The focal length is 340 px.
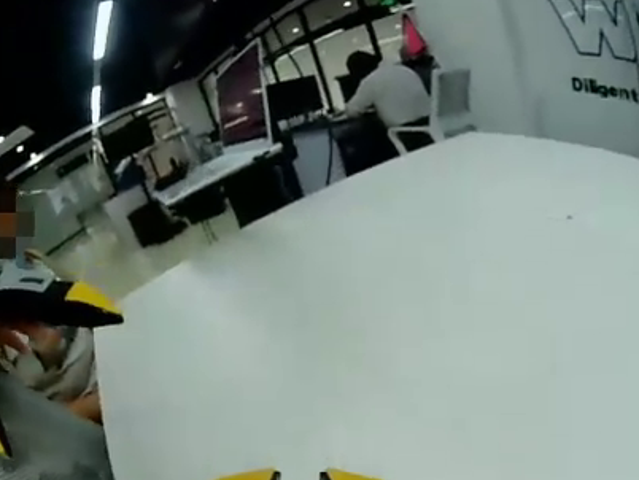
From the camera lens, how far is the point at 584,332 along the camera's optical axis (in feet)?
0.69

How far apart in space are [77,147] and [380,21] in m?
4.15

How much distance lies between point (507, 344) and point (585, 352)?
7.1 cm

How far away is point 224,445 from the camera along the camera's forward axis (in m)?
0.20

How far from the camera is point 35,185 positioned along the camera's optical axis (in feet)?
11.34

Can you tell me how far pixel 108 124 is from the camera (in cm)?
400.4

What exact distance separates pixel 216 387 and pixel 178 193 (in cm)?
47.5

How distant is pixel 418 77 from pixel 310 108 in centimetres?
98.6

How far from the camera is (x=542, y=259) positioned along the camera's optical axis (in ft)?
1.02

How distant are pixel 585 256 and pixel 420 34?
204.1 centimetres

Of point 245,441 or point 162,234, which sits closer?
point 245,441

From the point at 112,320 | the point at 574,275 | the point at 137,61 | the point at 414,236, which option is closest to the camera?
the point at 112,320

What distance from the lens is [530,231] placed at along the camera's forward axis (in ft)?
1.20

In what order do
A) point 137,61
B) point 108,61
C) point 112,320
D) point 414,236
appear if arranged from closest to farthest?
1. point 112,320
2. point 414,236
3. point 108,61
4. point 137,61

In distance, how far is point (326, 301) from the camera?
0.34 m

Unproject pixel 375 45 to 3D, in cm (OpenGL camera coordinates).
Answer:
(57.6, 198.0, -294.6)

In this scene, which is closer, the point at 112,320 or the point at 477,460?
the point at 477,460

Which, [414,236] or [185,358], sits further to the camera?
[414,236]

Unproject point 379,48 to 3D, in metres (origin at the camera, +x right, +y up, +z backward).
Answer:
(0.604, 1.941, -2.944)

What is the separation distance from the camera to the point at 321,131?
1945 millimetres

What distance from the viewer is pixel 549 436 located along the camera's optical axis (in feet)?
0.48

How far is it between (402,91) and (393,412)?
189.6cm

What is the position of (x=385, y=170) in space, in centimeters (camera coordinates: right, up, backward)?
(14.3, 15.4, -71.8)
